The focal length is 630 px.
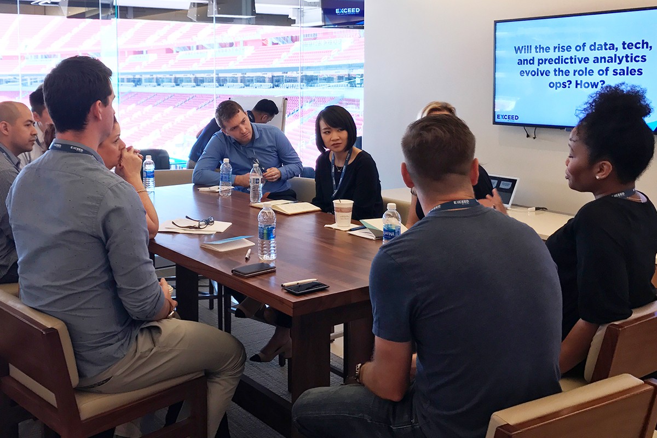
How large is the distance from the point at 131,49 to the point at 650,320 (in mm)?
6439

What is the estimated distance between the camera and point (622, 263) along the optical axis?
1.74 m

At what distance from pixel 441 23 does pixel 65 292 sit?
12.9 feet

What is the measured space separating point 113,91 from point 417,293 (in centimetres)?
129

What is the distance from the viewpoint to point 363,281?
2.16 metres

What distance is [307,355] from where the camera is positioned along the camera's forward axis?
6.81ft

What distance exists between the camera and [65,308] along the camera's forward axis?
1.93m

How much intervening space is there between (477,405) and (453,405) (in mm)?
57

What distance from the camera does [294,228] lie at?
3.05 metres

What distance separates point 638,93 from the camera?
6.42 feet

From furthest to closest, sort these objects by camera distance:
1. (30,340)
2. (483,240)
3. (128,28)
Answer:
(128,28) > (30,340) > (483,240)

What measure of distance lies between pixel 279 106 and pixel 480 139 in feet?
6.55

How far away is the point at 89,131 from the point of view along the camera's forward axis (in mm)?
2006

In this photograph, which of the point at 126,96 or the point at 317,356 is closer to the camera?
the point at 317,356

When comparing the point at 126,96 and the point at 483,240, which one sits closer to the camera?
the point at 483,240

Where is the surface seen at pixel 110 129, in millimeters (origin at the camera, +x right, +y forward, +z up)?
(-732, 2104, 301)

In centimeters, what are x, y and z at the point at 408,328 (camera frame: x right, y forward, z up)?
(18, 145, -25)

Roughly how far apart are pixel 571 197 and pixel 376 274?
318 cm

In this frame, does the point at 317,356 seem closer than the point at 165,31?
Yes

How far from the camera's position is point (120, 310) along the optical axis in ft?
6.67

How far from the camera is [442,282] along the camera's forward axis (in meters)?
1.39

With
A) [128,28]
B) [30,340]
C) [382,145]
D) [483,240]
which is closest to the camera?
[483,240]

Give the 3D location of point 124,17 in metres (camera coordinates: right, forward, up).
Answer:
(-2.24, 6.88, 2.21)
